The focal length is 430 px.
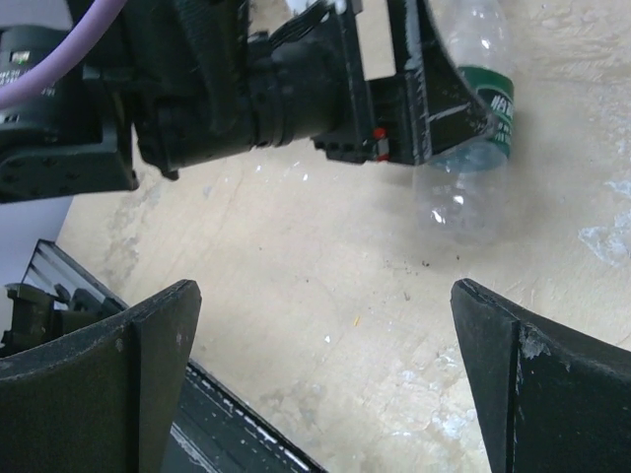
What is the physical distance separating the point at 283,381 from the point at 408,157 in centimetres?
25.2

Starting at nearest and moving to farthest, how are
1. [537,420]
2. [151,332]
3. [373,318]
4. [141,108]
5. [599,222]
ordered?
[537,420], [151,332], [141,108], [599,222], [373,318]

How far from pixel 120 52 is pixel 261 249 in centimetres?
28.3

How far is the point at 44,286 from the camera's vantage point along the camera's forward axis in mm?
712

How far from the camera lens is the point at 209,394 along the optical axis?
442mm

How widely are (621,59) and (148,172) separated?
55.8cm

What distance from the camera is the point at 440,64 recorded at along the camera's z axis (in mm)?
241

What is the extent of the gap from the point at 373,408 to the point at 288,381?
3.52 inches

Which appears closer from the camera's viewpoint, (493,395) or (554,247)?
(493,395)

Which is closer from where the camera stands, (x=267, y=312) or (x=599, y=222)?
(x=599, y=222)

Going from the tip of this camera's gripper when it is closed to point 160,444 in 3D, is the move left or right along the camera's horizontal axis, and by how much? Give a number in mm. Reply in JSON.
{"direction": "left", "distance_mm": 46}

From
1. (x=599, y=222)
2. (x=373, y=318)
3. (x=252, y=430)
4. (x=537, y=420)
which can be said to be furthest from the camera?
(x=252, y=430)

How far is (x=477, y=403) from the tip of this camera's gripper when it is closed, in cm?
6.1

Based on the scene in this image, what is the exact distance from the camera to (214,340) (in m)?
0.460

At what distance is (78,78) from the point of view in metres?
0.201

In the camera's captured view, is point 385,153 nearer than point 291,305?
Yes

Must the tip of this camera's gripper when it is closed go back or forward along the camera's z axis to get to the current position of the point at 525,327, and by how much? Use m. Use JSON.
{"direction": "back", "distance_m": 0.054}

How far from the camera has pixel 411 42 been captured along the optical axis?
21.8 centimetres

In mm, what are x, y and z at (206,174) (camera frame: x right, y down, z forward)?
(-135, -76, 534)

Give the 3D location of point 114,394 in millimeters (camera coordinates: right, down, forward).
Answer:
(-43, 34, 92)

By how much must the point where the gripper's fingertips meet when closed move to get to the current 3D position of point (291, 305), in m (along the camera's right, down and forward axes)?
(-0.026, 0.049, 0.261)

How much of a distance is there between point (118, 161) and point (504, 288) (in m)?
0.260

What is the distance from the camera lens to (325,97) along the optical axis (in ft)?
0.791

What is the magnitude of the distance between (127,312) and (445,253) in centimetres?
26.9

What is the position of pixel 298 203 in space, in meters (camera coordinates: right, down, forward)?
(-0.017, -0.033, 0.436)

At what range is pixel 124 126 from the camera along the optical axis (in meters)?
0.210

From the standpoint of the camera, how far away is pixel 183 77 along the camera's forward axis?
191 mm
